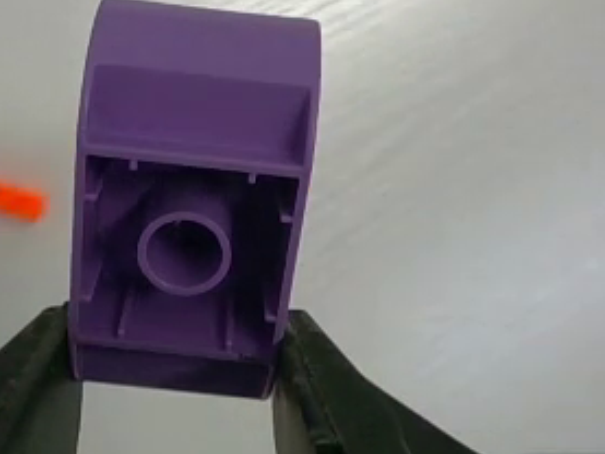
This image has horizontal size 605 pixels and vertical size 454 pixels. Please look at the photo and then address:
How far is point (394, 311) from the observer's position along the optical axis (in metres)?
0.290

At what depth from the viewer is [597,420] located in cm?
31.4

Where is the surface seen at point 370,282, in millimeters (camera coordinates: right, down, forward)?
(22, 18, 287)

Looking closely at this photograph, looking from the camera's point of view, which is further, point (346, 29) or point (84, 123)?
point (346, 29)

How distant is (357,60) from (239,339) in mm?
169

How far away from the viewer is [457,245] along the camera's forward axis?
0.964 feet

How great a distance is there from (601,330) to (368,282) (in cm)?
8.9

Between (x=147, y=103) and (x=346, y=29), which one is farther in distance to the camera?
(x=346, y=29)

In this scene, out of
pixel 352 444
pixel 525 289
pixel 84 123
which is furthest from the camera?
pixel 525 289

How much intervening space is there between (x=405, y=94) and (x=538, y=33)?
0.170 feet

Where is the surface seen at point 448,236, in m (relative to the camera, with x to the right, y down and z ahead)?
(0.048, 0.003, 0.293)

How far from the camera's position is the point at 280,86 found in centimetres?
11.2

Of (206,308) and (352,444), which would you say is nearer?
(352,444)

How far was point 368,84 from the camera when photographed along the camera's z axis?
281mm

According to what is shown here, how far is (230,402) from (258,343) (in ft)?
0.504

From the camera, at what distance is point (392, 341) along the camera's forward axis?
29.0 centimetres

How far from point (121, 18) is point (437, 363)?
20.7 centimetres

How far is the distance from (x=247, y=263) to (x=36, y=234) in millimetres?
149

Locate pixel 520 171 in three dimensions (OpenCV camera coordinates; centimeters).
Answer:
(7.3, -1.9, 29.8)

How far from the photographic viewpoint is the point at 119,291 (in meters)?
0.125

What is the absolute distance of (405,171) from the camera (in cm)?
28.7

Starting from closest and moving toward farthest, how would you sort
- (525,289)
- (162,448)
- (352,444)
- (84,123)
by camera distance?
(352,444) → (84,123) → (162,448) → (525,289)

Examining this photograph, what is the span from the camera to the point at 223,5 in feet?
0.873
